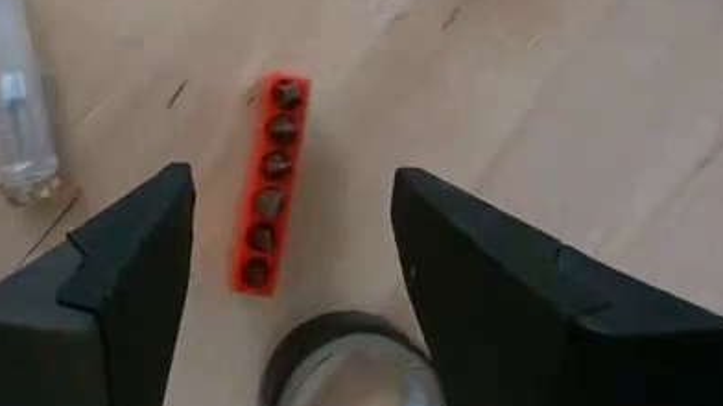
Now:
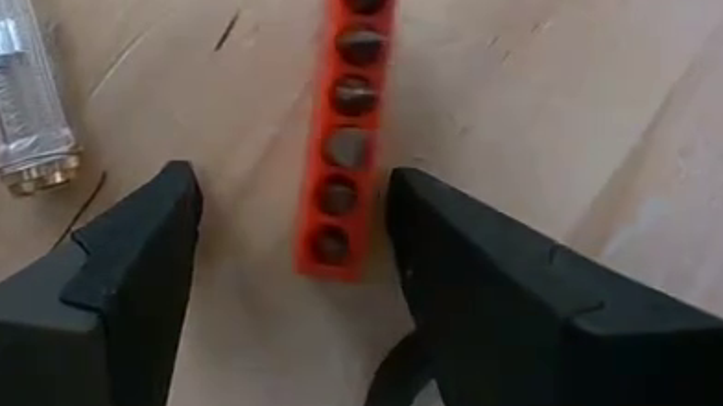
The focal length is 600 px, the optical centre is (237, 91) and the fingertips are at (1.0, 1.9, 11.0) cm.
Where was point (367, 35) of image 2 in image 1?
[288, 126]
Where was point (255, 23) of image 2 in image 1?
[198, 89]
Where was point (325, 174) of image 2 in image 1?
[254, 220]
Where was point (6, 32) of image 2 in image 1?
[16, 83]
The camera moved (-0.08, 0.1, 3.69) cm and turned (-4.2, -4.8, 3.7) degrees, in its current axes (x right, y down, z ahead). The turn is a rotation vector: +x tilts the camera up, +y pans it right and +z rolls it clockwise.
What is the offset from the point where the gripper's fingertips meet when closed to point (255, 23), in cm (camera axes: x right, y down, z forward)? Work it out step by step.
Same point in image 1: (198, 89)
Lens distortion: small
Without the rotation = (198, 89) rotated by (4.2, 4.8, -3.7) degrees = (247, 46)
Parallax in y = 46 - 23 = 23 px
Pixels from centre = 46 - 91 = -45 px
Depth = (focal length * move down - pixels from centre * move ahead) / parallax = (600 * 0.1 - (-45) * 3.69) / 23 = (60 - (-166.05)) / 23 = 226.05 / 23 = 9.8 cm
Right of the camera = (x - centre x) * depth / focal length = (255 - 237) * 9.8 / 600 = 0.3 cm
Down from the camera = (y - centre y) * depth / focal length = (23 - 91) * 9.8 / 600 = -1.1 cm
Offset = (right, down, depth) - fingertips = (0.3, -1.1, 9.8) - (1.0, 1.9, 11.0) = (-0.7, -3.0, -1.2) cm
Would the fingertips close on that exact spot? no
